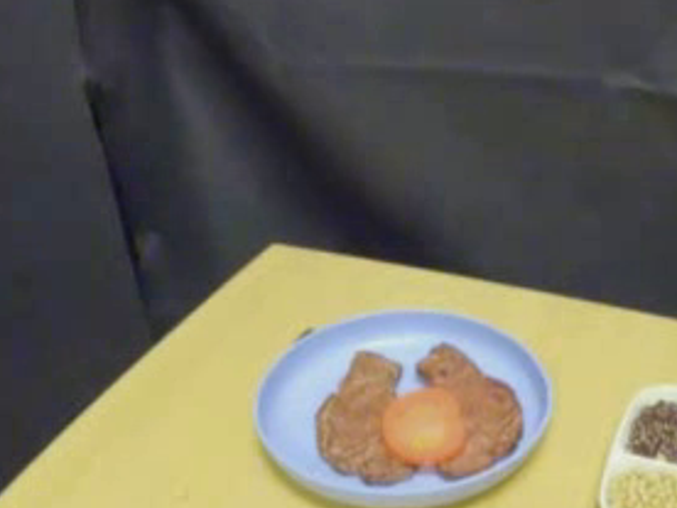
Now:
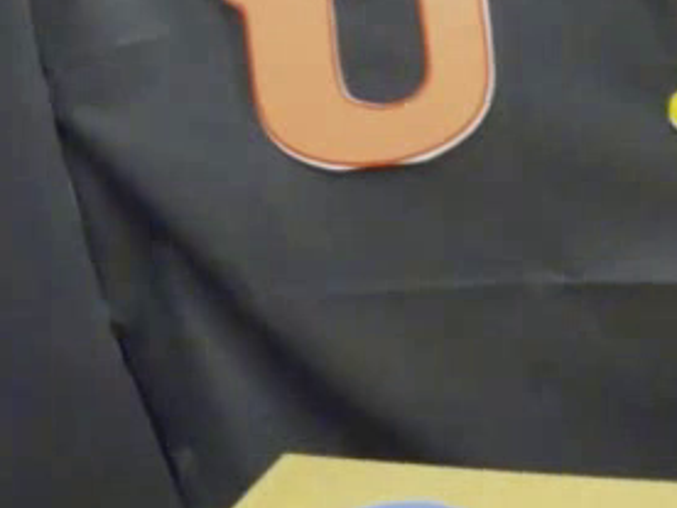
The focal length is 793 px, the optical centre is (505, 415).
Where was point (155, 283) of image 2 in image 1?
[149, 47]
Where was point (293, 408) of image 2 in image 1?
[289, 191]
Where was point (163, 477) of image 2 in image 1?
[122, 265]
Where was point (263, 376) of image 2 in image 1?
[258, 152]
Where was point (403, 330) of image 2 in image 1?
[441, 121]
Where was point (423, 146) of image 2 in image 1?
out of view
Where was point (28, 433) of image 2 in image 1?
out of view
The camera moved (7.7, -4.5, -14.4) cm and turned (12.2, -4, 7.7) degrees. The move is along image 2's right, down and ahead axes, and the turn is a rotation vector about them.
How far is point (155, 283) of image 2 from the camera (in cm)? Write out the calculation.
Same point in image 1: (149, 47)
Lens distortion: too large to triangulate
Depth ≈ 93.9 cm
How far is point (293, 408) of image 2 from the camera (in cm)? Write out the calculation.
Same point in image 1: (289, 191)
Lens distortion: too large to triangulate
Depth ≈ 100.8 cm
